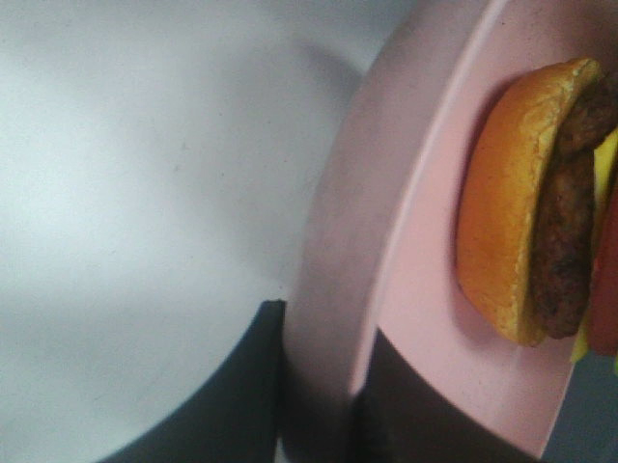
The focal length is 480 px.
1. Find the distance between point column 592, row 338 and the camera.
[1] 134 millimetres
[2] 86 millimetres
1
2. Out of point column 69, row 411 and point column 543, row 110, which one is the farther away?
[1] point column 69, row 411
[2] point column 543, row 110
1
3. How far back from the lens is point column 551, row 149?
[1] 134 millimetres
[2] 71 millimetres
1
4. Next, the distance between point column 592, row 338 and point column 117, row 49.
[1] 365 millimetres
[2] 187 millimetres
2
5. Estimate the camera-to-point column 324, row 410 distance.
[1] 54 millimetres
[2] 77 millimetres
2
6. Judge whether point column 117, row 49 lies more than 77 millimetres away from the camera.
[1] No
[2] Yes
2
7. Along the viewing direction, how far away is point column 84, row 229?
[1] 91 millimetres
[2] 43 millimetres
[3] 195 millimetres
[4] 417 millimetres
3
